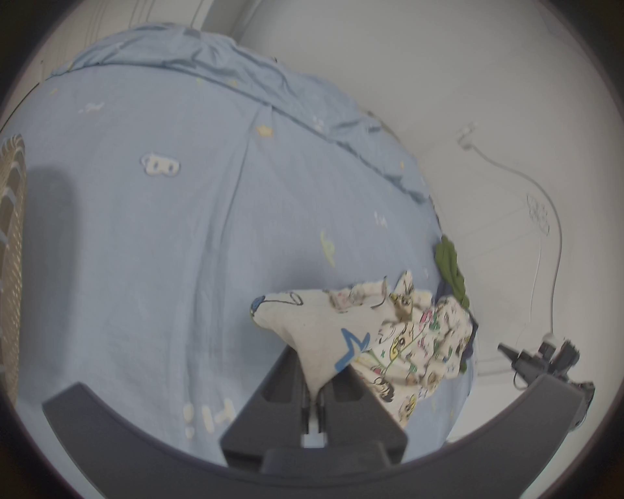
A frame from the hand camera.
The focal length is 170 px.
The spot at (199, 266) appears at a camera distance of 0.137 m.
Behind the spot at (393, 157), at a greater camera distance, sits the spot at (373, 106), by 0.554 m.
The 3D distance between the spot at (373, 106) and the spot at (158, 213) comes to 1.623 m.
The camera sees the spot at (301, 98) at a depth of 0.331 m.
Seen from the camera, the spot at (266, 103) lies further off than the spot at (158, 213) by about 0.173 m.
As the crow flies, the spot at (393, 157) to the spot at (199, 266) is 0.652 m.
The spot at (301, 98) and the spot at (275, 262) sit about 0.416 m from each other.
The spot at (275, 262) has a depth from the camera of 0.185 m.
